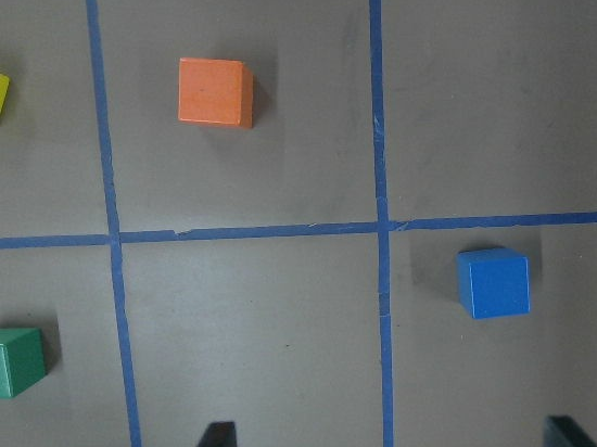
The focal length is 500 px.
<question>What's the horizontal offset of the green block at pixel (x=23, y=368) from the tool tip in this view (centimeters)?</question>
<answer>It's 30.5 cm left.</answer>
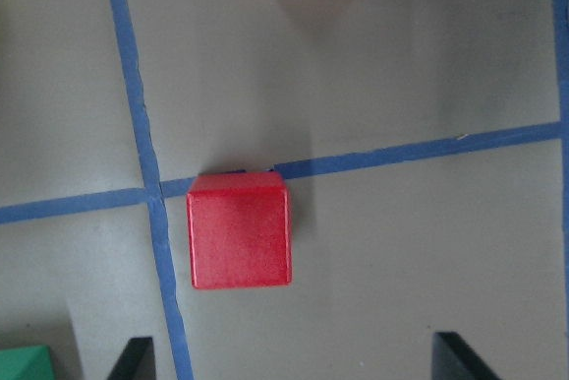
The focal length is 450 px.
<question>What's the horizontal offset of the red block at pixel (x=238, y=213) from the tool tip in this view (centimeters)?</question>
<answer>It's 2.1 cm left.</answer>
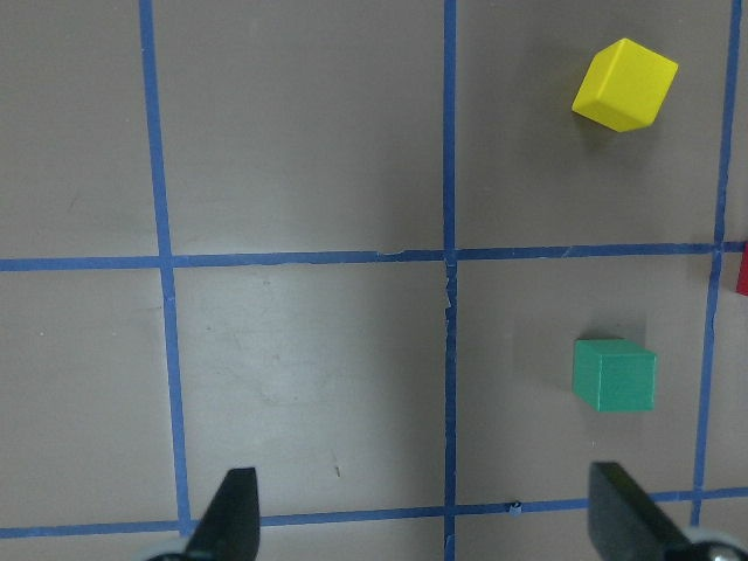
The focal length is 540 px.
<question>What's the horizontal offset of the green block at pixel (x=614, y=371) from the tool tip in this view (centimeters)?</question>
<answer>It's 18.1 cm right.</answer>
